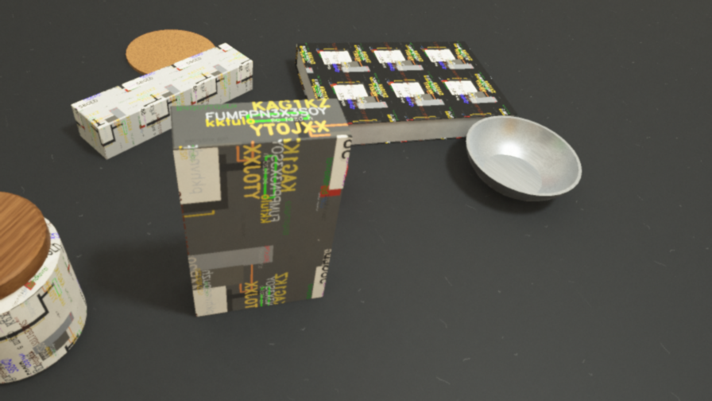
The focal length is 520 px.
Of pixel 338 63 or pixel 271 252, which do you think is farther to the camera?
pixel 338 63

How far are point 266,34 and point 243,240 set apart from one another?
0.419 m

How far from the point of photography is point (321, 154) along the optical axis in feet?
1.007

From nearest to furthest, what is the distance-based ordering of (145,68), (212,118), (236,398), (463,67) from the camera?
(212,118)
(236,398)
(145,68)
(463,67)

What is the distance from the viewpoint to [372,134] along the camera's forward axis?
0.557 metres

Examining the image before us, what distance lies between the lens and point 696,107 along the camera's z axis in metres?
0.722

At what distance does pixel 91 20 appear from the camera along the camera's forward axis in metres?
0.647

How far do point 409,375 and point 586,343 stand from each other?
0.514 ft

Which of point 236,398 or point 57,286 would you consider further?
point 236,398

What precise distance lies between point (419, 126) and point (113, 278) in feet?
1.096

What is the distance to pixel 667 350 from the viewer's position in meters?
0.441

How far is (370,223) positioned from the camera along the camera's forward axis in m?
0.489

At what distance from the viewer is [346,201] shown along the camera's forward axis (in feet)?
1.649

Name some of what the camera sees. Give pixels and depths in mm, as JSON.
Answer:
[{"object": "box", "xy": [154, 95], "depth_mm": 508}, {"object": "coaster", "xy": [164, 49], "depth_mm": 621}, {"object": "book", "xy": [401, 88], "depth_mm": 591}]

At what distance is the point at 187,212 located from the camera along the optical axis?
313mm

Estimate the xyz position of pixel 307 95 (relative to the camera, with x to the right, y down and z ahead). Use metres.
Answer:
(-0.055, -0.121, 0.601)

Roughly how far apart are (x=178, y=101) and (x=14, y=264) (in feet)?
0.868

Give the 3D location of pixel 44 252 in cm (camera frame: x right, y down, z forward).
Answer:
(-18.5, 3.1, 31.2)
